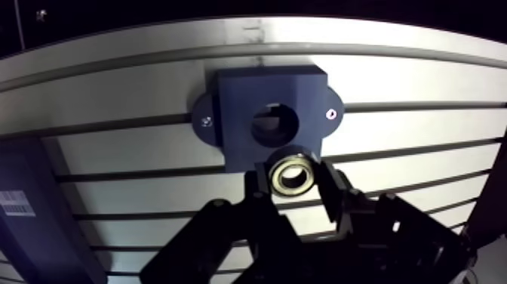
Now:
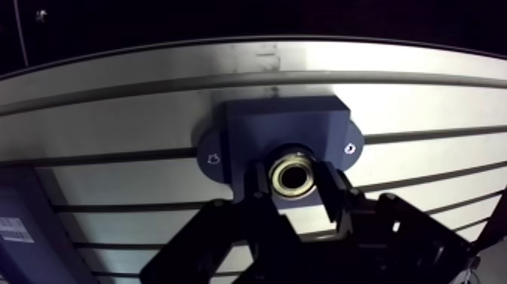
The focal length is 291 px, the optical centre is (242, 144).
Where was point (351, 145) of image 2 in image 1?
[332, 111]
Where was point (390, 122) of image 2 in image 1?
[369, 92]
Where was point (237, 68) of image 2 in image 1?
[226, 40]
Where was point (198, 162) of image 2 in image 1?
[193, 127]
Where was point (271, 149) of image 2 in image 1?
[257, 110]
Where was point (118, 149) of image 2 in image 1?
[120, 117]
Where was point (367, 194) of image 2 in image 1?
[351, 163]
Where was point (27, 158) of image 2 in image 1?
[34, 129]
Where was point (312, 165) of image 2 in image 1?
moved
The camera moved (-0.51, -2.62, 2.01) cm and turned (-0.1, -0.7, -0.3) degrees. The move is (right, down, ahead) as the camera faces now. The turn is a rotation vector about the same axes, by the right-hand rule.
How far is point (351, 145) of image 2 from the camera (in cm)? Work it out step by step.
Same point in image 1: (332, 111)
Lens distortion: too large to triangulate
Depth ≈ 19.9 cm
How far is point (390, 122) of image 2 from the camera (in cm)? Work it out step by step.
Same point in image 1: (369, 92)
Lens distortion: too large to triangulate
Depth ≈ 20.1 cm
